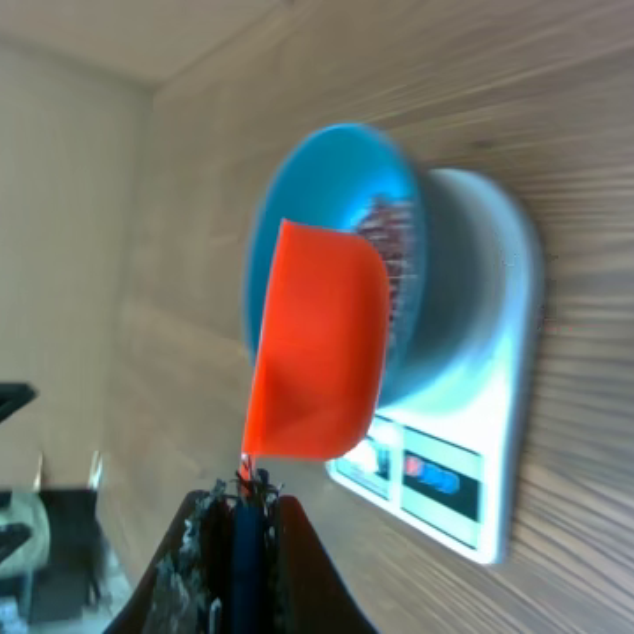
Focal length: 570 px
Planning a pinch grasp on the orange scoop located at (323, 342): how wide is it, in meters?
About 0.031 meters.
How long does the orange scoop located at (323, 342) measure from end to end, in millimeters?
It's 58 millimeters long.
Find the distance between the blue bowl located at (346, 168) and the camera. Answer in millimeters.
Its depth is about 353 millimeters.
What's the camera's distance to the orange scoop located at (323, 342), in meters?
Somewhere near 0.134 meters.
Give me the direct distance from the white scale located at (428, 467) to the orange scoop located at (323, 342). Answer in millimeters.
roughly 239 millimeters
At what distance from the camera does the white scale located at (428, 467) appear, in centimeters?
Somewhere near 34.1 centimeters.
